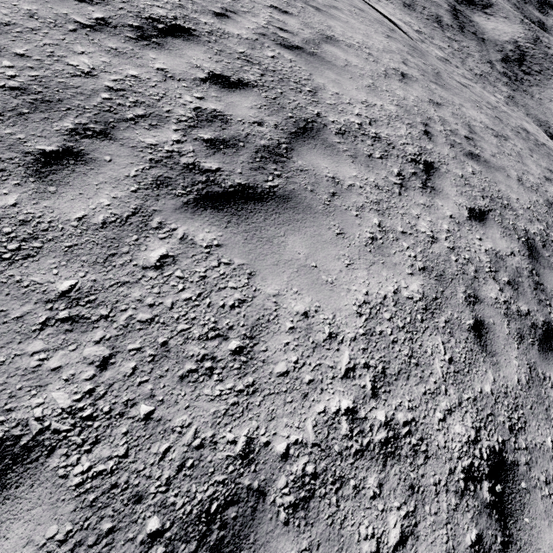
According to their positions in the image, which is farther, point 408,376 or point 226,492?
point 408,376

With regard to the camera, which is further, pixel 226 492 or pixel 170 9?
pixel 170 9

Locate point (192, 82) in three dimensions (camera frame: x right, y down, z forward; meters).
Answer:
(-0.97, -2.23, 3.18)

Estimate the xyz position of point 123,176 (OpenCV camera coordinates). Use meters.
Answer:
(-1.23, -0.80, 2.22)

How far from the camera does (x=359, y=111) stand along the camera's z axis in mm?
4500

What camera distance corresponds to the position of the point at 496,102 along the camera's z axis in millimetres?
16688

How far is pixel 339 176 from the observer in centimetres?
337

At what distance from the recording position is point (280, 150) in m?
3.18

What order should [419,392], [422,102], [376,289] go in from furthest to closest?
[422,102], [376,289], [419,392]

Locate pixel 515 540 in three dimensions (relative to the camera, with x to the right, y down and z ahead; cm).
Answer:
(165, 183, 191)

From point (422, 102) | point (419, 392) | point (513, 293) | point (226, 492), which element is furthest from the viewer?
point (422, 102)

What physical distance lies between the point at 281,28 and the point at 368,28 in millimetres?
5601

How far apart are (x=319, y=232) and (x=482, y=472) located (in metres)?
2.32

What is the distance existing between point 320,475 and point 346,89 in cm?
555

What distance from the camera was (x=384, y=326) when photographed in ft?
8.04

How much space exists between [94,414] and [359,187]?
3.34 meters

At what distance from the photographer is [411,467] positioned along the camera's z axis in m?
1.91

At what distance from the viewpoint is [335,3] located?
9.02 m

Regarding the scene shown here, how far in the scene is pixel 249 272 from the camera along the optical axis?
2219mm

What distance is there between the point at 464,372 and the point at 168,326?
2576mm

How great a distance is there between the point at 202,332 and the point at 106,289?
0.66 metres

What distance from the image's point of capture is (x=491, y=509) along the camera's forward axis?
6.44 feet
